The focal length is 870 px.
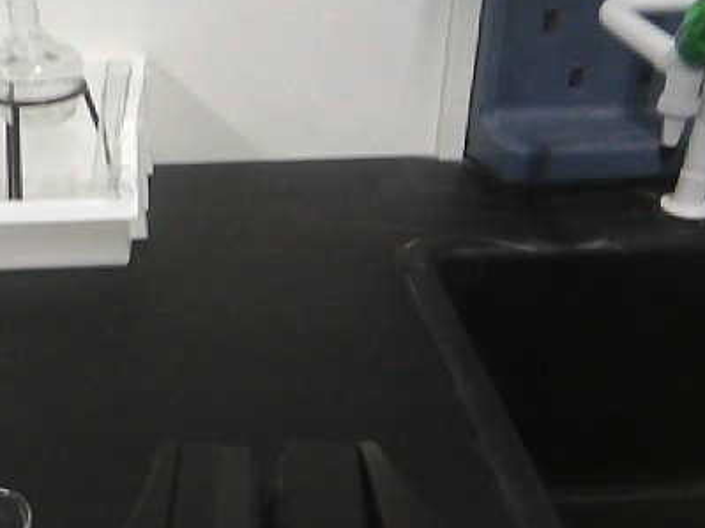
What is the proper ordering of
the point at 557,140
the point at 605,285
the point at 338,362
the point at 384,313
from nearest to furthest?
the point at 338,362 < the point at 384,313 < the point at 605,285 < the point at 557,140

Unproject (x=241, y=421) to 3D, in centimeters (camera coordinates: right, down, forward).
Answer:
(-6.8, 9.6, 52.5)

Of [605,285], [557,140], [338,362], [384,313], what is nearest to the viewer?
[338,362]

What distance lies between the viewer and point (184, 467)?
0.108 meters

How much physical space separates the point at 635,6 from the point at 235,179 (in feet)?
1.218

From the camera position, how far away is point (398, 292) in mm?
663

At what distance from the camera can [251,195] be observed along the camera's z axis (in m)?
0.801

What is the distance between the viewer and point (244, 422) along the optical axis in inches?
20.62

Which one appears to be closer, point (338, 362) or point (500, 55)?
point (338, 362)

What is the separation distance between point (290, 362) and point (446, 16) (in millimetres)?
418

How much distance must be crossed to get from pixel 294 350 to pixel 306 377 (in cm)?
3.0

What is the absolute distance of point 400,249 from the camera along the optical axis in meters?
0.723

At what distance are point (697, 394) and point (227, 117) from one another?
0.507m

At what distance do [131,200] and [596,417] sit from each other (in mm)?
463

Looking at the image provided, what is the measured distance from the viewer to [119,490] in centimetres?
46.9

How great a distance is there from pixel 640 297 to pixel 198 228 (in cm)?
37.7

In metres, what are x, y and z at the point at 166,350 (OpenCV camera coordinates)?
(-0.126, 0.059, 0.584)

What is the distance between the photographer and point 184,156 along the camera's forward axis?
0.866m

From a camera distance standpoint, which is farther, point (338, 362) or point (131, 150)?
point (131, 150)

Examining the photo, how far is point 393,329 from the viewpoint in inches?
24.43

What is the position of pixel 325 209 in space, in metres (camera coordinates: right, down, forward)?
(-0.024, -0.049, 0.782)

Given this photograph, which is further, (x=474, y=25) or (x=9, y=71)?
(x=474, y=25)

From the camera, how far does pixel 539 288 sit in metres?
0.743
